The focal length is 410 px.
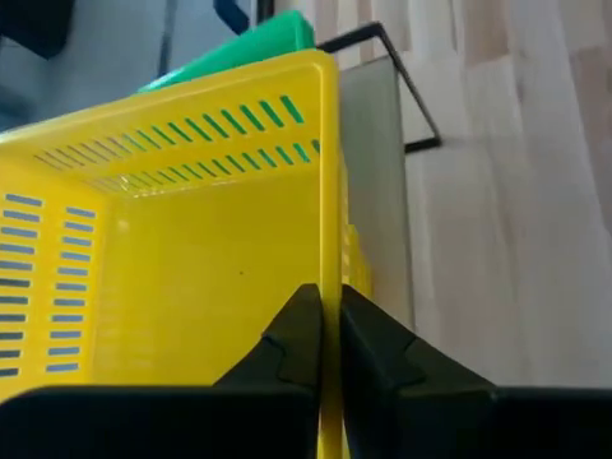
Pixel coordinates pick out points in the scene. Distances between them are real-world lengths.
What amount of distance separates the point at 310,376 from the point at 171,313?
0.141 meters

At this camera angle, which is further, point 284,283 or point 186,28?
point 186,28

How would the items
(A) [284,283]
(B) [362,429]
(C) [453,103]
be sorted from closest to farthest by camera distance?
(B) [362,429] < (A) [284,283] < (C) [453,103]

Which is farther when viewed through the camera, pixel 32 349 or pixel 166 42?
pixel 166 42

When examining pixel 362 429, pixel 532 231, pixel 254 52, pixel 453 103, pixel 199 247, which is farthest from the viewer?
pixel 453 103

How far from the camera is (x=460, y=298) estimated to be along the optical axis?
36.7 cm

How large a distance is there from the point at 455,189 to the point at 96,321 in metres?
0.324

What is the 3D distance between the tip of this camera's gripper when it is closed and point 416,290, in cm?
29.7

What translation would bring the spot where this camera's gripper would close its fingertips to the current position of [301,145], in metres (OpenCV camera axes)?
(-0.009, -0.053, 0.053)

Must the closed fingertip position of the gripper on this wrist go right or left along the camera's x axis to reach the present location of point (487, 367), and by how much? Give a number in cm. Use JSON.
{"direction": "right", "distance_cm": 14.2}

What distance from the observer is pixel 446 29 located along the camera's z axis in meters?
0.444

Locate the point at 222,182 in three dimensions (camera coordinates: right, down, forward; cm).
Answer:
(-3.9, -2.2, 19.3)

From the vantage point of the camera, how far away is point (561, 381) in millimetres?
314

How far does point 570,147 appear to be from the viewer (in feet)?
1.159

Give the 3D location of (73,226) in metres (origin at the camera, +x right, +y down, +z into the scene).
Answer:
(-0.117, -0.002, 0.204)

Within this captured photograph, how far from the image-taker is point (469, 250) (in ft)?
1.226

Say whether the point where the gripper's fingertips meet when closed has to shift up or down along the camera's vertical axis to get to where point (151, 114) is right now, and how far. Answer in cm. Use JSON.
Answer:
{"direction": "up", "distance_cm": 6.3}

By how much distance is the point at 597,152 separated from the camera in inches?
13.46

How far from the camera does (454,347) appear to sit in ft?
1.176

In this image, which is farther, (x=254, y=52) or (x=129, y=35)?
(x=129, y=35)

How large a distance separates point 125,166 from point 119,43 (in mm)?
2805

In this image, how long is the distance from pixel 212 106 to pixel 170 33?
8.067 feet

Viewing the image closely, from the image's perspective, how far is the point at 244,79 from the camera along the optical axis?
0.435 ft

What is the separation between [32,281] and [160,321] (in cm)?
6.3

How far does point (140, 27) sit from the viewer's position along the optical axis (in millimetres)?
2443

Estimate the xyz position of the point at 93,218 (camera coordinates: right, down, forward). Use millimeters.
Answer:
(-111, -6, 212)

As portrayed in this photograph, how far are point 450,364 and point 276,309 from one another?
0.352 ft
